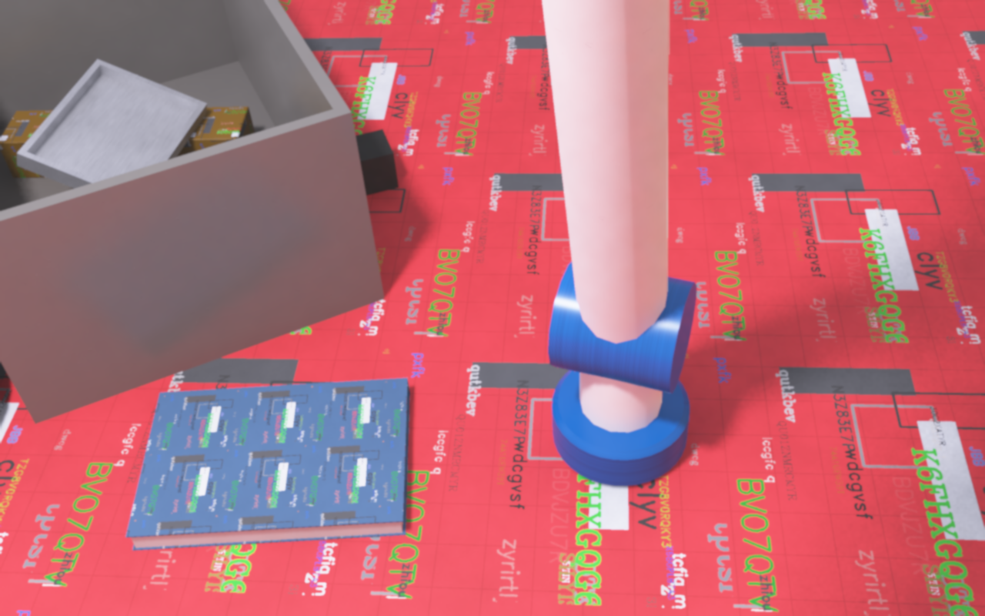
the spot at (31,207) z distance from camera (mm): 672
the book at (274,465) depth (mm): 719
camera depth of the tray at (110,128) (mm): 908
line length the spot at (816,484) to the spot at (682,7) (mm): 576
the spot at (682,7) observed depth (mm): 1109
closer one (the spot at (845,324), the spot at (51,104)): spot at (845,324)
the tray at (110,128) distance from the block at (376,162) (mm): 217
